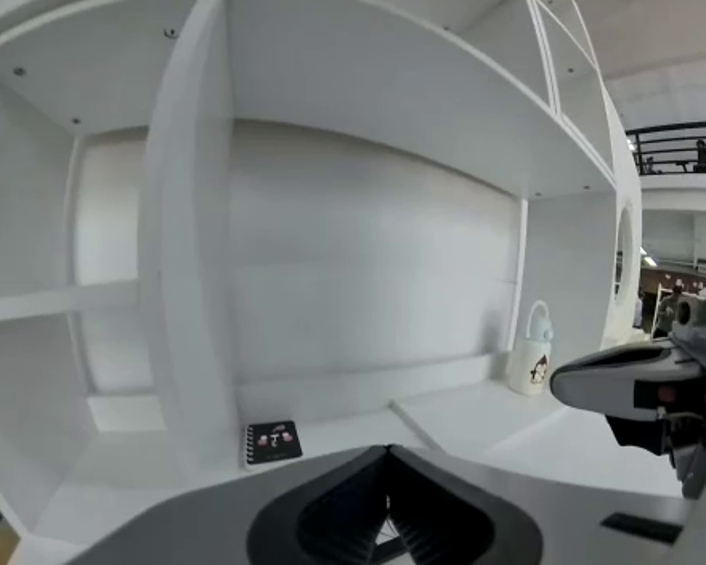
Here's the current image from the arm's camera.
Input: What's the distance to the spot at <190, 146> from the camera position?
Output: Approximately 0.163m.
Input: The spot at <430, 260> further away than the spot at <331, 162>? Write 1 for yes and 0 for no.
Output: 1
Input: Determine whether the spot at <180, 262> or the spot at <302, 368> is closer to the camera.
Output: Closer: the spot at <180, 262>
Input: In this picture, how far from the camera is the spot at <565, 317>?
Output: I'd say 0.448m.
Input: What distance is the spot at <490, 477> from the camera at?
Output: It's about 0.054m away.
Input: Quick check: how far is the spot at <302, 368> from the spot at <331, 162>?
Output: The distance is about 0.363m.
